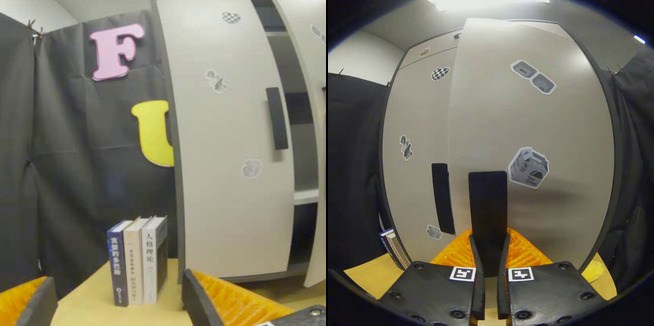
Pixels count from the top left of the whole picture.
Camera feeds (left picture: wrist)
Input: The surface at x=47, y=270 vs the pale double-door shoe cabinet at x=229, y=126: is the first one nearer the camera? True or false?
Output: False.
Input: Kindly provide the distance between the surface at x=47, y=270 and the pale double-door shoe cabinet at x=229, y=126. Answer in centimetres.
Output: Around 124.5 cm.
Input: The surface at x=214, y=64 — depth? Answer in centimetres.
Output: Around 55.6 cm.
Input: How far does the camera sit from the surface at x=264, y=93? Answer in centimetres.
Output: Around 53.9 cm.
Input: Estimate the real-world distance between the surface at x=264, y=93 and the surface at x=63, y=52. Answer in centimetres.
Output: Around 108.7 cm.
